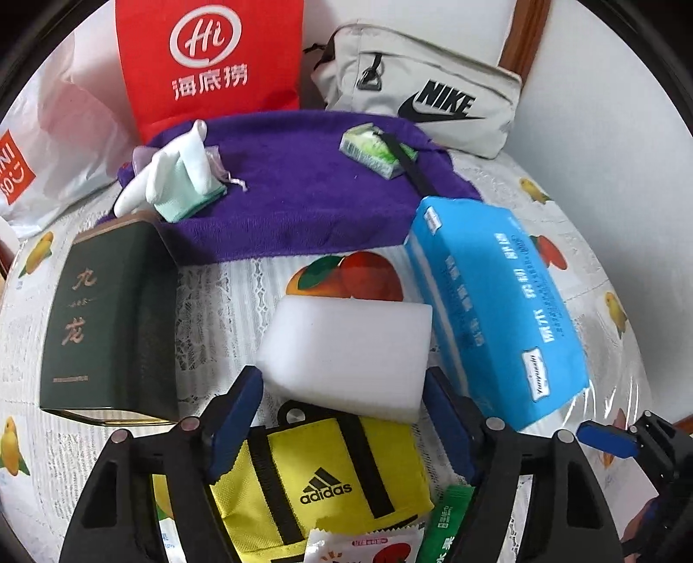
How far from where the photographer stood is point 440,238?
0.153 meters

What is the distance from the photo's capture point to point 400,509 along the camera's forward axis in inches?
3.91

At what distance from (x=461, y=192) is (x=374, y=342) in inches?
7.28

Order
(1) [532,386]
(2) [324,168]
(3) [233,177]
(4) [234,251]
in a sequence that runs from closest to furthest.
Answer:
(1) [532,386] → (4) [234,251] → (3) [233,177] → (2) [324,168]

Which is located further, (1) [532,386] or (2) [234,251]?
(2) [234,251]

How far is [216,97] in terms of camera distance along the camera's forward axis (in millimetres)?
228

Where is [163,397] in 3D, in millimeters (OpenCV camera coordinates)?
(-97, 52, 114)

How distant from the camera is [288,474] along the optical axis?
108 mm

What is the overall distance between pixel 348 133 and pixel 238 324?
233 millimetres

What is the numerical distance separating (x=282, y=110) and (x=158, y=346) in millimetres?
313

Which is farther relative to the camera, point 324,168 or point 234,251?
point 324,168

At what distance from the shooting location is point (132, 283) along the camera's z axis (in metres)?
0.105

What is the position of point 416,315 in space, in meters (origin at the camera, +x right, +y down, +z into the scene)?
(0.034, 0.007, 0.118)

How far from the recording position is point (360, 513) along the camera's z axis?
0.325 ft

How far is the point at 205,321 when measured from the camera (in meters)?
0.162

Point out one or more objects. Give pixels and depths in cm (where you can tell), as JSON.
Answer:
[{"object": "white foam block", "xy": [347, 351], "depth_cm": 11.4}, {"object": "small green tissue packet", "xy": [373, 150], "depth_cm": 25.0}, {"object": "grey Nike pouch", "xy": [425, 95], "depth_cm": 26.8}, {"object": "red paper bag", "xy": [208, 61]}, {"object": "dark green tin", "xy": [108, 321]}, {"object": "purple towel", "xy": [303, 199], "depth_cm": 22.2}]

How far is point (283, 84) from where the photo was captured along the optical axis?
24.1cm

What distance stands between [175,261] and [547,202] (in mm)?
512
